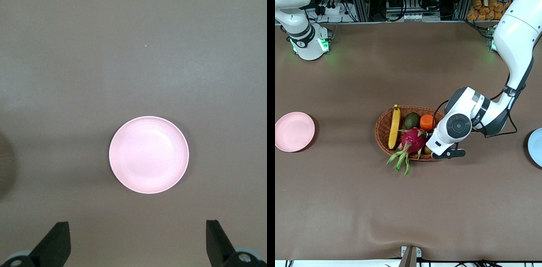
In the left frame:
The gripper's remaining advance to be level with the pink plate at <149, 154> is 16.7 in.
